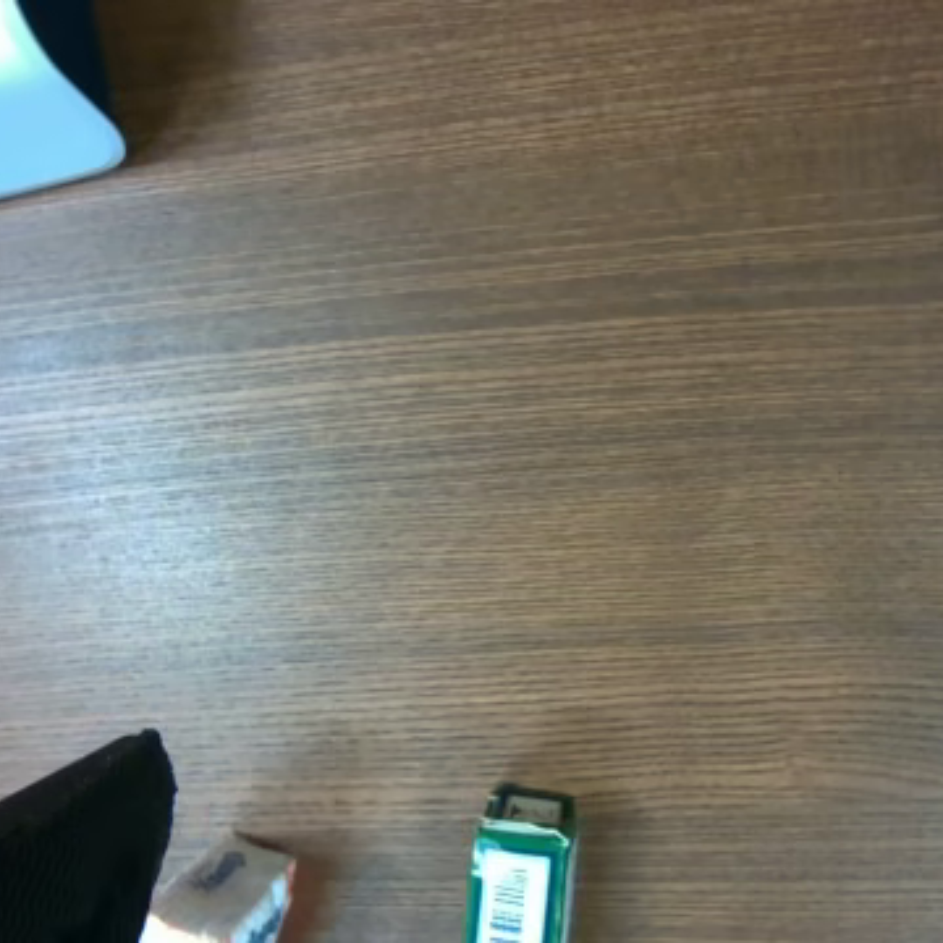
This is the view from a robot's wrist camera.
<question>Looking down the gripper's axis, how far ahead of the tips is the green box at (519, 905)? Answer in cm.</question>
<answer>8.6 cm</answer>
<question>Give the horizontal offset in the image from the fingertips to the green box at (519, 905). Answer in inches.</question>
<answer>left 0.6 in</answer>
